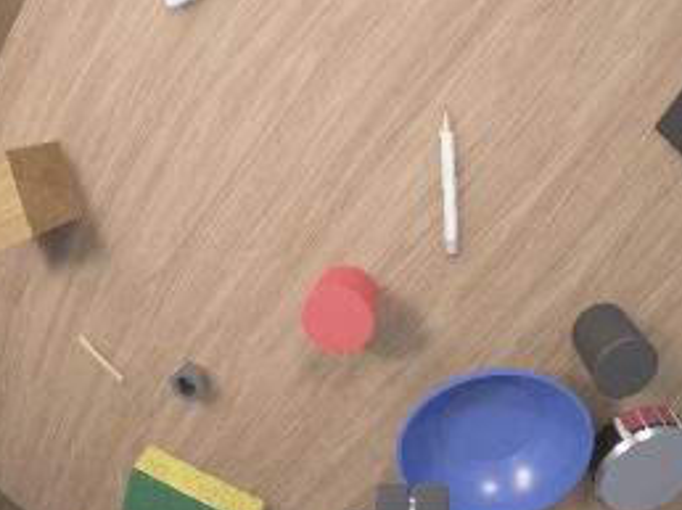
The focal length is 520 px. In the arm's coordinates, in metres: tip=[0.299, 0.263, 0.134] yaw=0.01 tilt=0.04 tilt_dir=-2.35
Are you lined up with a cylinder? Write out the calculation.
Cylinder: pixel (342, 310)
Where the gripper would land: (422, 240)
Error right in the image ≈ -0.045 m
Error up in the image ≈ -0.030 m
Image right, in the arm's axes = (cos(yaw), sin(yaw)) = (cos(0.01), sin(0.01)) = (1.000, 0.010)
Image up, in the arm's axes = (-sin(yaw), cos(yaw)) = (-0.010, 1.000)
Move = error right × image right + error up × image up = -0.045 × (1.000, 0.010) + (-0.030) × (-0.010, 1.000) = (-0.045, -0.030) m
Target = tip + move = (0.299, 0.263) + (-0.045, -0.030) = (0.254, 0.233) m
Distance to move = √((-0.045)² + (-0.030)²) = 0.054 m
Lined up (within 0.02 m)? 0.054 ≥ 0.02, so no
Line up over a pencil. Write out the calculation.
Pencil: pixel (450, 183)
Where the gripper would land: (422, 240)
Error right in the image ≈ 0.016 m
Error up in the image ≈ 0.037 m
Image right, in the arm's axes = (cos(yaw), sin(yaw)) = (cos(0.01), sin(0.01)) = (1.000, 0.010)
Image up, in the arm's axes = (-sin(yaw), cos(yaw)) = (-0.010, 1.000)
Move = error right × image right + error up × image up = 0.016 × (1.000, 0.010) + 0.037 × (-0.010, 1.000) = (0.016, 0.037) m
Target = tip + move = (0.299, 0.263) + (0.016, 0.037) = (0.315, 0.300) m
Distance to move = √(0.016² + 0.037²) = 0.040 m
Lined up before the move (within 0.02 m)? 0.040 ≥ 0.02, so no
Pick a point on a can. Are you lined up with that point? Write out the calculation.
Can: pixel (643, 461)
Where the gripper would land: (422, 240)
Error right in the image ≈ 0.158 m
Error up in the image ≈ -0.151 m
Image right, in the arm's axes = (cos(yaw), sin(yaw)) = (cos(0.01), sin(0.01)) = (1.000, 0.010)
Image up, in the arm's axes = (-sin(yaw), cos(yaw)) = (-0.010, 1.000)
Move = error right × image right + error up × image up = 0.158 × (1.000, 0.010) + (-0.151) × (-0.010, 1.000) = (0.160, -0.149) m
Target = tip + move = (0.299, 0.263) + (0.160, -0.149) = (0.459, 0.114) m
Distance to move = √(0.160² + (-0.149)²) = 0.219 m
Lined up (within 0.02 m)? 0.219 ≥ 0.02, so no
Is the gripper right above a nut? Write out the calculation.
Nut: pixel (186, 387)
Where the gripper would land: (422, 240)
Error right in the image ≈ -0.173 m
Error up in the image ≈ -0.110 m
Image right, in the arm's axes = (cos(yaw), sin(yaw)) = (cos(0.01), sin(0.01)) = (1.000, 0.010)
Image up, in the arm's axes = (-sin(yaw), cos(yaw)) = (-0.010, 1.000)
Move = error right × image right + error up × image up = -0.173 × (1.000, 0.010) + (-0.110) × (-0.010, 1.000) = (-0.172, -0.112) m
Target = tip + move = (0.299, 0.263) + (-0.172, -0.112) = (0.127, 0.151) m
Distance to move = √((-0.172)² + (-0.112)²) = 0.205 m
Lined up (within 0.02 m)? 0.205 ≥ 0.02, so no
